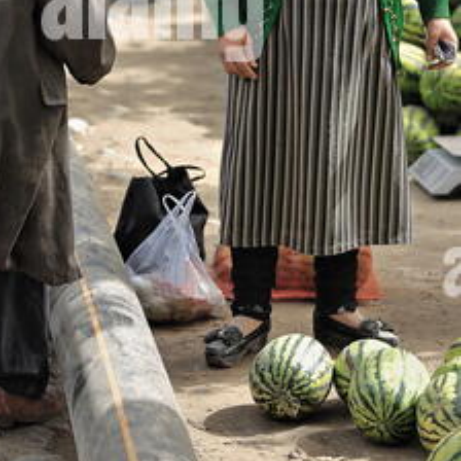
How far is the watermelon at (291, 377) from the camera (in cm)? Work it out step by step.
Edges: (291, 333), (291, 421)
Physical size ~ 26.3 cm
Size in pixels = 421 - 333 = 88 px
Focal length ~ 3590 px
Depth = focal length * physical size / size in pixels = 3590 * 26.3 / 88 = 1072.9 cm
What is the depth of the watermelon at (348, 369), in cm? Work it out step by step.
Edges: (387, 343), (341, 400)
Physical size ~ 22.0 cm
Size in pixels = sqrt((387 - 341)**2 + (400 - 343)**2) = 73 px
Depth = focal length * physical size / size in pixels = 3590 * 22.0 / 73 = 1081.9 cm
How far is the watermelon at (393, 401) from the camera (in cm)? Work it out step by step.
Edges: (387, 345), (387, 444)
Physical size ~ 28.7 cm
Size in pixels = 444 - 345 = 99 px
Depth = focal length * physical size / size in pixels = 3590 * 28.7 / 99 = 1040.7 cm
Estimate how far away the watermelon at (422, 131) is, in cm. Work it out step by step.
Edges: (404, 106), (411, 164)
Physical size ~ 27.3 cm
Size in pixels = sqrt((411 - 404)**2 + (164 - 106)**2) = 58 px
Depth = focal length * physical size / size in pixels = 3590 * 27.3 / 58 = 1689.8 cm
